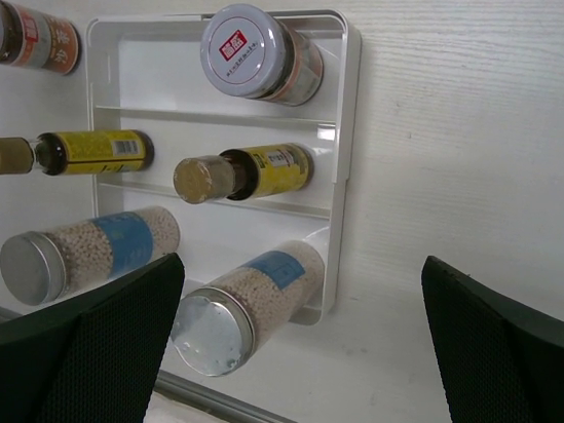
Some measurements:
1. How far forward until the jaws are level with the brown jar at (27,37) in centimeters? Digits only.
30
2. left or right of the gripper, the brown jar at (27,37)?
left
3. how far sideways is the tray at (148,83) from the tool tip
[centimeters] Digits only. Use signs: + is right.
-17
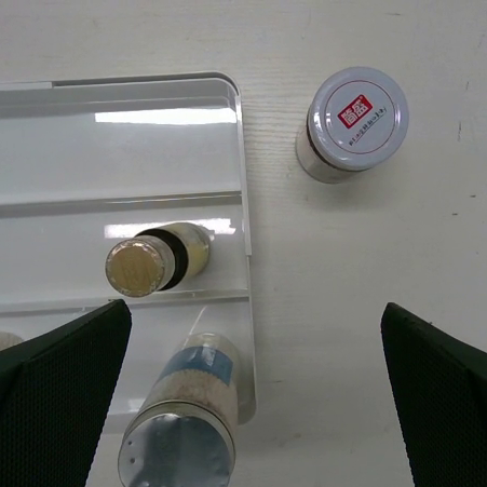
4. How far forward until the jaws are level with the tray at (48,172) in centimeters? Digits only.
19
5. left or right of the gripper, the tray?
left
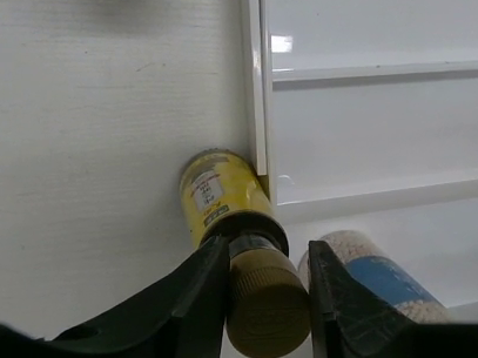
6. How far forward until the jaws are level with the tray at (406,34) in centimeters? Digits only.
17
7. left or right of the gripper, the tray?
right
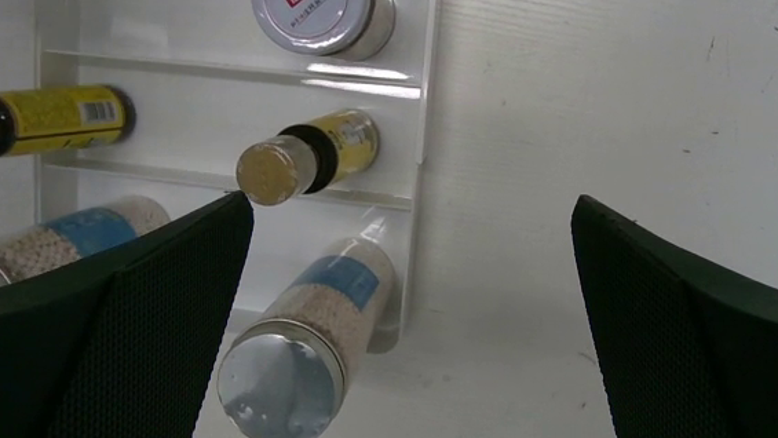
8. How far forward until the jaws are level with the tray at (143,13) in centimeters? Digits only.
24
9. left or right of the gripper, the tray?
left
